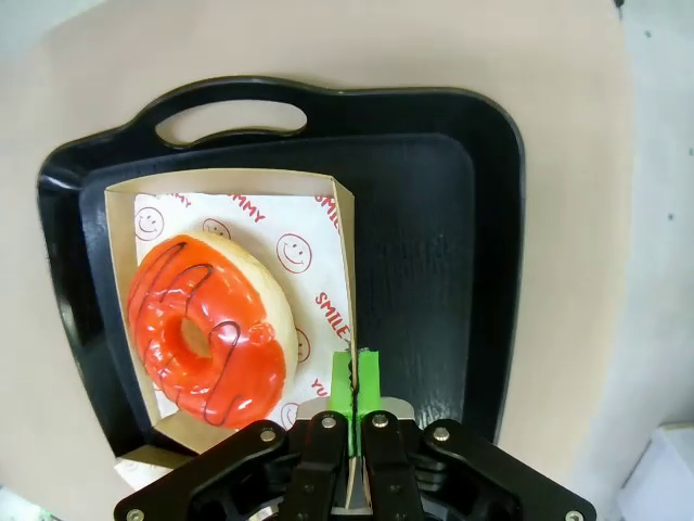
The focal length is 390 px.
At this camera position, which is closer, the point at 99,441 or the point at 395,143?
the point at 395,143

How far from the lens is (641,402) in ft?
3.914

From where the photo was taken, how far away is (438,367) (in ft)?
0.744

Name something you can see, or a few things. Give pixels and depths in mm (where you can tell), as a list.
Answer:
- box wall (347, 233)
- red donut (206, 332): 163 mm

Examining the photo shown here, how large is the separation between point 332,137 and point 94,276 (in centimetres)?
18.9

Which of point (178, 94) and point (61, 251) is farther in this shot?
point (61, 251)

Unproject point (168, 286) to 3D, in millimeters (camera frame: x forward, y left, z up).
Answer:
(165, 81, -7)

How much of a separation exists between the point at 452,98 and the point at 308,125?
2.82 inches

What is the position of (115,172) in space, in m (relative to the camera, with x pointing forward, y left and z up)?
(0.212, 0.146, 0.062)

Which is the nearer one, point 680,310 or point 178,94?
point 178,94

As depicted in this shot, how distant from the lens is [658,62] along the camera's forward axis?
2.668 feet

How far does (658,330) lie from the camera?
1089 millimetres

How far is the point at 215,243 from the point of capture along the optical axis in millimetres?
166

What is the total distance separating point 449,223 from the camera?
20.1cm

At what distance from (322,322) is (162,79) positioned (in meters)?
0.171

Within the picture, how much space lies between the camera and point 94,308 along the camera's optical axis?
0.790ft

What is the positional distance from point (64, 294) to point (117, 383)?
3.24 inches

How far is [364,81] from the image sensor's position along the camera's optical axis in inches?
7.34
